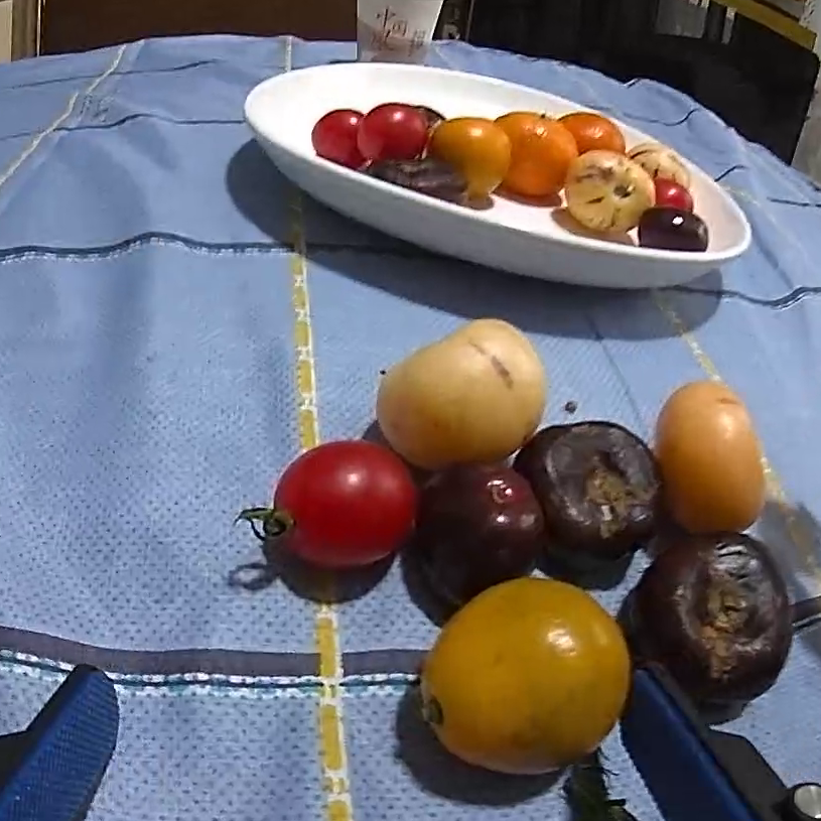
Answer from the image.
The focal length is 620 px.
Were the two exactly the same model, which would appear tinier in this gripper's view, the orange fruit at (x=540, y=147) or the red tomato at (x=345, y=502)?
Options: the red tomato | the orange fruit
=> the orange fruit
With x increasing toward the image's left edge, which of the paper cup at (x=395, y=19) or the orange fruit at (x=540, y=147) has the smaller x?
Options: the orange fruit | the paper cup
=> the orange fruit
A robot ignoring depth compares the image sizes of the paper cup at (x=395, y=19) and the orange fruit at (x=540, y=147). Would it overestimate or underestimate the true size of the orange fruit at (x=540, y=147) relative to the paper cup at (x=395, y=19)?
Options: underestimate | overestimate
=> overestimate
